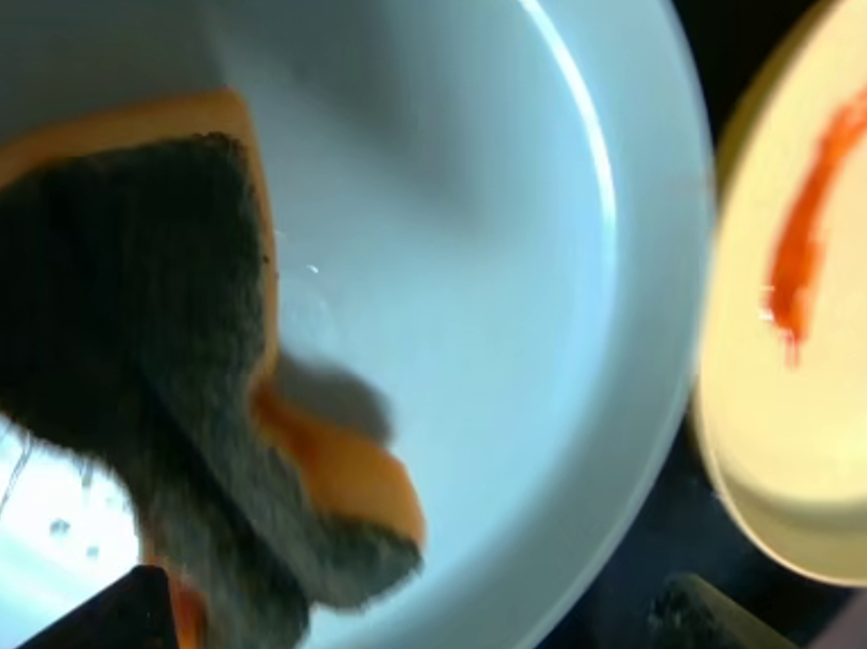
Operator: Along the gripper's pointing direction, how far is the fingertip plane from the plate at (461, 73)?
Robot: about 7 cm
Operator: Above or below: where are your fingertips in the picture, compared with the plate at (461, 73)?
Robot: below
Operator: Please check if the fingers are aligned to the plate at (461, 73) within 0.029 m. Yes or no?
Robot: no
